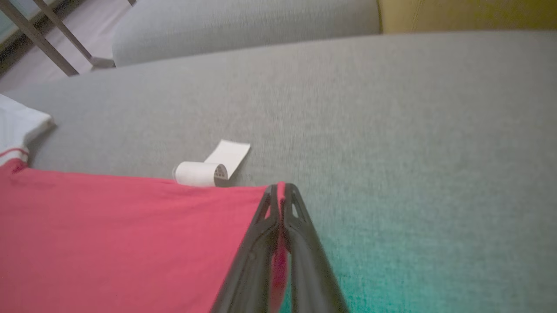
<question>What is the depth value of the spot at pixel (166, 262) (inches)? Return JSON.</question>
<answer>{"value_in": 4.5}</answer>
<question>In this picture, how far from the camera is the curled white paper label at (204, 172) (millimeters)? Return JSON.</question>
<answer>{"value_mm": 133}</answer>
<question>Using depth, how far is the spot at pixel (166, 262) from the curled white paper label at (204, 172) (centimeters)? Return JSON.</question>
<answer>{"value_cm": 5.4}</answer>
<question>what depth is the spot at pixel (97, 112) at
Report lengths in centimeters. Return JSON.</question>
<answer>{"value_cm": 22.1}</answer>
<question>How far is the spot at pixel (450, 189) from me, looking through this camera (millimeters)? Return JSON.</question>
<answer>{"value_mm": 116}</answer>
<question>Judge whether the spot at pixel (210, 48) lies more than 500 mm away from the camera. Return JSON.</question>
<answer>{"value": false}</answer>
